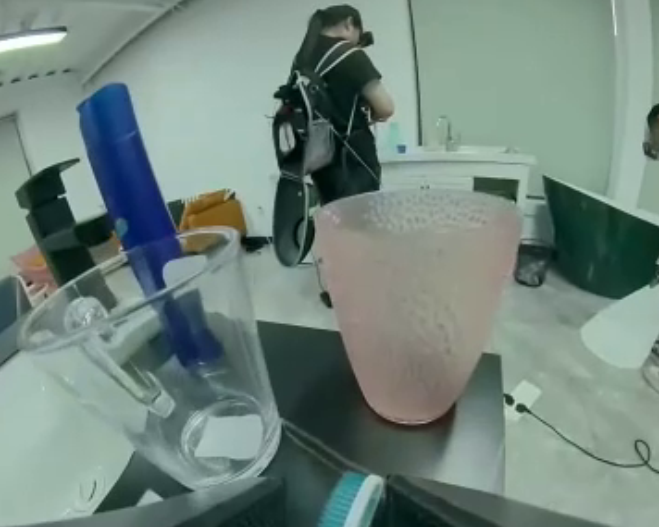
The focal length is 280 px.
Which of these two is further from the camera: point [134, 479], point [572, 283]?
A. point [134, 479] B. point [572, 283]
Answer:
B. point [572, 283]
i need the depth for point [382, 453]
A. 0.4 ft B. 0.2 ft
Answer:
A. 0.4 ft
How much farther away does point [447, 148] sit than point [300, 132]?
A. 7.8 ft B. 2.6 ft C. 1.5 ft D. 4.5 ft
Answer:
B. 2.6 ft
For this image, determine the depth of point [563, 254].
A. 10.5 ft B. 5.3 ft C. 20.6 ft
Answer:
B. 5.3 ft
What is the distance between the camera and point [395, 132]?
A. 12.0 ft B. 6.7 ft
Answer:
B. 6.7 ft
